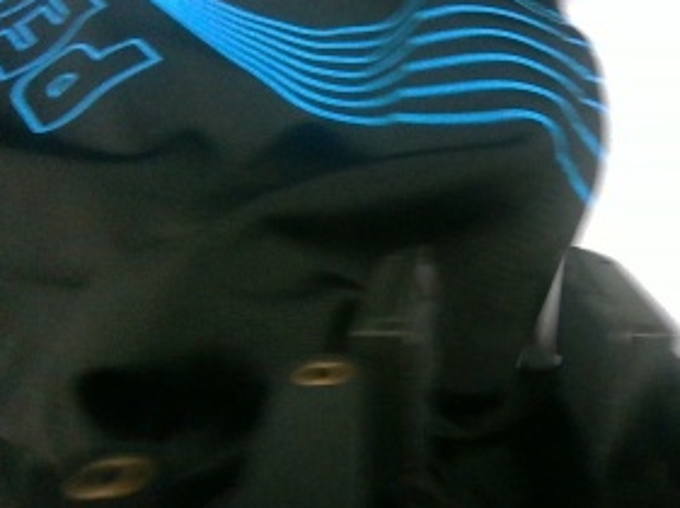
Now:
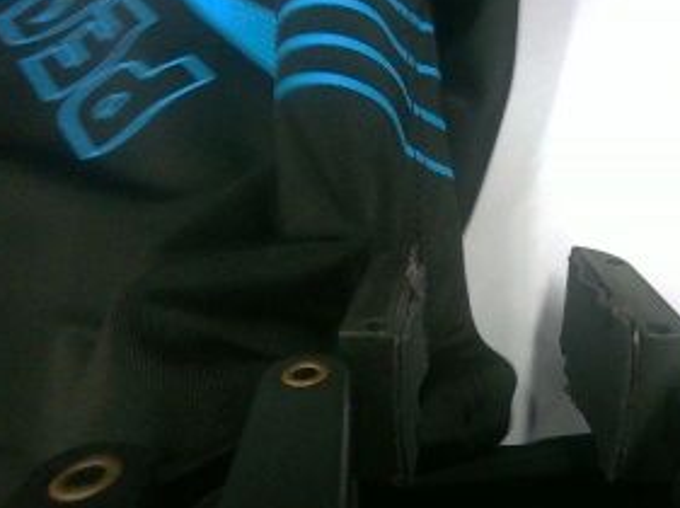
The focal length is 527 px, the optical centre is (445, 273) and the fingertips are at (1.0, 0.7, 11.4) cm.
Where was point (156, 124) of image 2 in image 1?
[107, 101]
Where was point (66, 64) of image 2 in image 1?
[18, 46]
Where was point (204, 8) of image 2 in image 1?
out of view
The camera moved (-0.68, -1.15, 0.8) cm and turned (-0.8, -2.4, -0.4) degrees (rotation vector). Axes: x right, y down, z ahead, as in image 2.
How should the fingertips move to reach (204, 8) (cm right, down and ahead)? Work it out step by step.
Match in image 1: out of view, so can't triangulate
Depth ~ 16.1 cm
Right of the camera = (x - centre x) * depth / focal length = (204 - 445) * 16.1 / 527 = -7.4 cm
Down from the camera = (y - centre y) * depth / focal length = (8 - 273) * 16.1 / 527 = -8.1 cm
From the fingertips = (right, down, depth) - fingertips = (-7.4, -8.1, 16.1) - (1.0, 0.7, 11.4) = (-8.4, -8.8, 4.7) cm
If I closed now, would that point be between the fingertips? no
